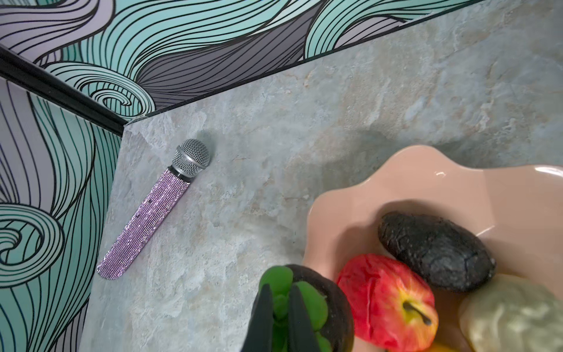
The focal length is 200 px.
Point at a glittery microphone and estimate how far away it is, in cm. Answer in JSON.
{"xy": [190, 160], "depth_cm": 29.4}
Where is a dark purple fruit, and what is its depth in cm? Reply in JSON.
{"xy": [444, 253], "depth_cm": 15.0}
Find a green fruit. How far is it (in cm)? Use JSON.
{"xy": [315, 303], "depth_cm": 10.1}
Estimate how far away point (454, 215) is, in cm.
18.4
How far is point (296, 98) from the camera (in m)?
0.31
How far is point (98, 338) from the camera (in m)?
0.31
